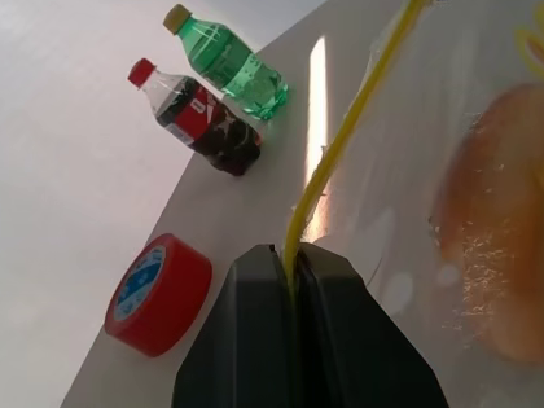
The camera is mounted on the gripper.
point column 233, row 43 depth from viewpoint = 56.1 cm
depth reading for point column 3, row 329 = 72.1 cm
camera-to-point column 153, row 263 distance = 51.4 cm
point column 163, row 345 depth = 49.1 cm
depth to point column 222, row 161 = 57.7 cm
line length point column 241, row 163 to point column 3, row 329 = 44.7 cm
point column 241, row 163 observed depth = 59.0 cm
